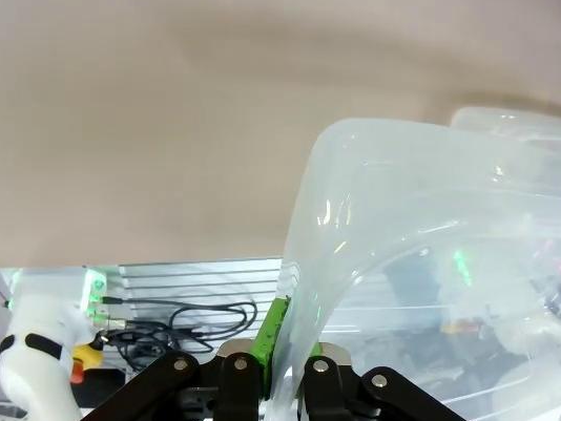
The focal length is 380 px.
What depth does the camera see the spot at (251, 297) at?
71.7 cm.
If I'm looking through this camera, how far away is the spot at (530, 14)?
30.9 cm.
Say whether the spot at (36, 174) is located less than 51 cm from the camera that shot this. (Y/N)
Y.
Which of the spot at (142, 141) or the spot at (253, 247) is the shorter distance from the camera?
The spot at (142, 141).
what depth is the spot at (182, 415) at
10.2 cm.
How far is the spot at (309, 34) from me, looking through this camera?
30.4 cm.
